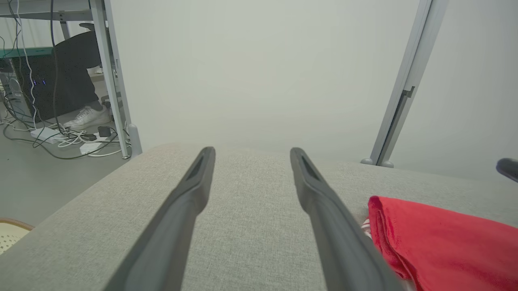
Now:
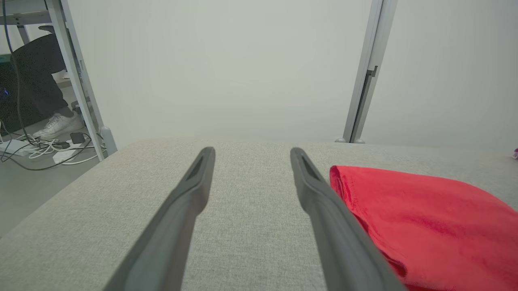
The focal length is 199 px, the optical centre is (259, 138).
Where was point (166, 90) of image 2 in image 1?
[195, 94]
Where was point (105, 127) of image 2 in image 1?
[132, 124]
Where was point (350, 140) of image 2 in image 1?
[378, 161]
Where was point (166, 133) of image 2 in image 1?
[189, 136]
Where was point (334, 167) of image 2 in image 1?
[375, 197]
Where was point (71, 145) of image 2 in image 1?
[98, 138]
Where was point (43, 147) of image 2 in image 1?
[71, 137]
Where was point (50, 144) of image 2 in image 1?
[78, 135]
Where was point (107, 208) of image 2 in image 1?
[135, 214]
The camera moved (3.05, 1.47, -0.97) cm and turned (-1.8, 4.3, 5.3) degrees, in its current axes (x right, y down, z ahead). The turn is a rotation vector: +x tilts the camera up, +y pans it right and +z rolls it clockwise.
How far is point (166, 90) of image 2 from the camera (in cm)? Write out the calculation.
In image 1: (195, 94)
Lens distortion: small
Without the rotation = (195, 94) rotated by (1.8, -4.3, -5.3) degrees = (173, 93)
Parallax in x = 173 - 166 = 7 px, too small to triangulate
Depth by eye ≈ 74.6 cm
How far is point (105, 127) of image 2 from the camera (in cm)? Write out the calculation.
In image 1: (132, 124)
Lens distortion: small
Without the rotation = (132, 124) rotated by (1.8, -4.3, -5.3) degrees = (109, 130)
Parallax in x = 109 - 105 = 4 px, too small to triangulate
Depth by eye ≈ 85.5 cm
